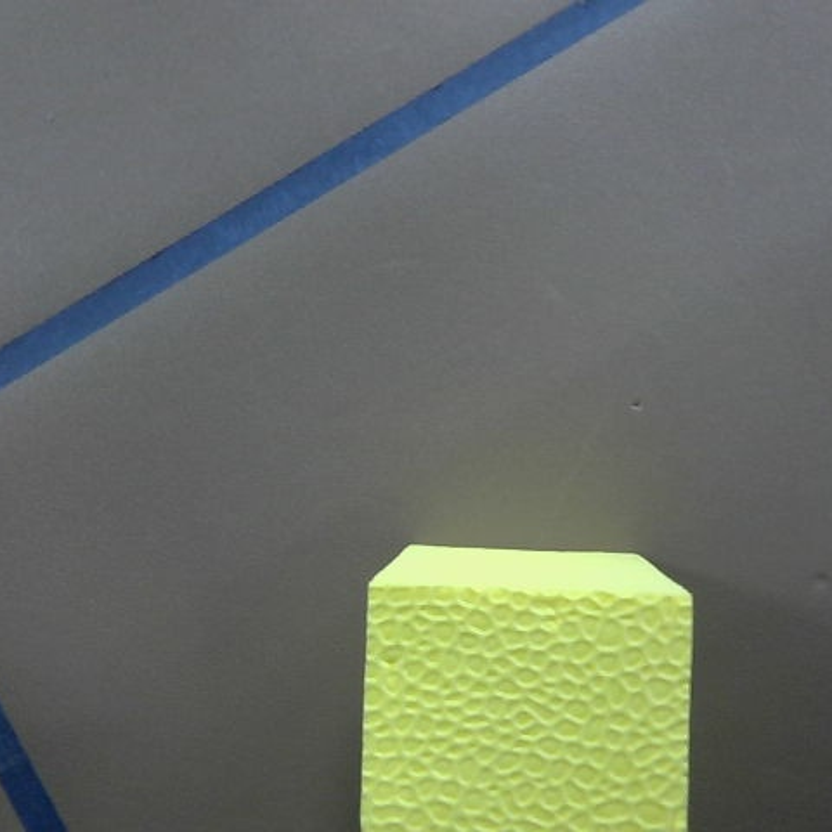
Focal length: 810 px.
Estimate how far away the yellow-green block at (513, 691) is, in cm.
14.8
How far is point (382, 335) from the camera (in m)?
0.214
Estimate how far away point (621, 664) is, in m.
0.147
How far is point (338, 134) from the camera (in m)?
0.217
